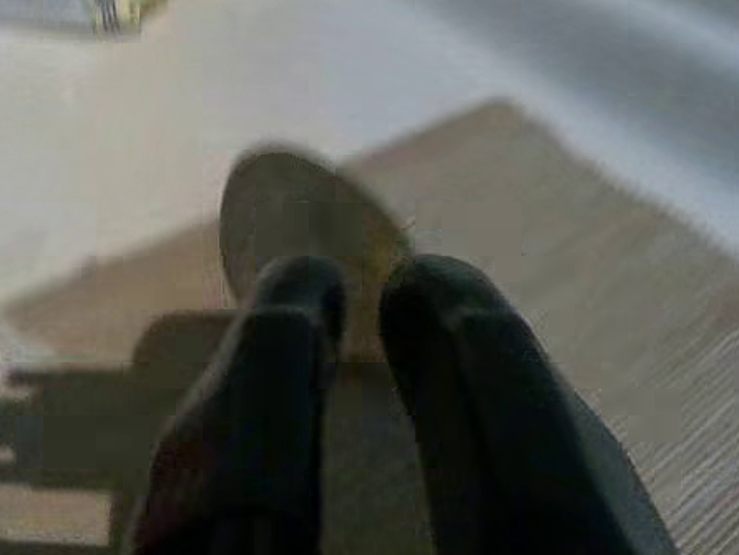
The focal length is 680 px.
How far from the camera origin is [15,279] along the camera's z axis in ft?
0.505

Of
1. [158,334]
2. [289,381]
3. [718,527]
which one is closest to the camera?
[289,381]

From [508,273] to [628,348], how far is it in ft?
0.095

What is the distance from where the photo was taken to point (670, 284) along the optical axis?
0.155m

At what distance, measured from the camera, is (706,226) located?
0.167 meters

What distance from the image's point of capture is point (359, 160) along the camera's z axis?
0.181 meters

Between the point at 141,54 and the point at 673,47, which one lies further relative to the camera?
the point at 141,54

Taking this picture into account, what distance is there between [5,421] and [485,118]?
143mm

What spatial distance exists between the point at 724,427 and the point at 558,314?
3.6cm

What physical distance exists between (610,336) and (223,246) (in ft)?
0.290

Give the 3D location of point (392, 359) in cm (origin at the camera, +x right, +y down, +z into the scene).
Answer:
(0.3, 1.2, 9.9)

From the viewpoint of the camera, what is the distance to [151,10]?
0.240 metres

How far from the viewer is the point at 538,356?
76 millimetres

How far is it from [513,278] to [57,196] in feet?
0.391

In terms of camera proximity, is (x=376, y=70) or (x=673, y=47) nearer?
(x=673, y=47)

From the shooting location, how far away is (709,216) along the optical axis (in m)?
0.168

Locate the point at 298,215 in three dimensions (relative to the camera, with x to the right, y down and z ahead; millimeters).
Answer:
(-18, -16, 167)

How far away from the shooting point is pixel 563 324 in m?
0.147

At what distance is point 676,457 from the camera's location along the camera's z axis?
12.8 centimetres

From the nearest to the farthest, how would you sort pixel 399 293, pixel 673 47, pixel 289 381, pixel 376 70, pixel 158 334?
1. pixel 289 381
2. pixel 399 293
3. pixel 158 334
4. pixel 673 47
5. pixel 376 70

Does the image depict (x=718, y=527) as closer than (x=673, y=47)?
Yes

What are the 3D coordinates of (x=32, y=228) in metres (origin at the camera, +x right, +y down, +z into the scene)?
(-0.086, -0.012, 0.166)

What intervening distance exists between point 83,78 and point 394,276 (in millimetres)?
161
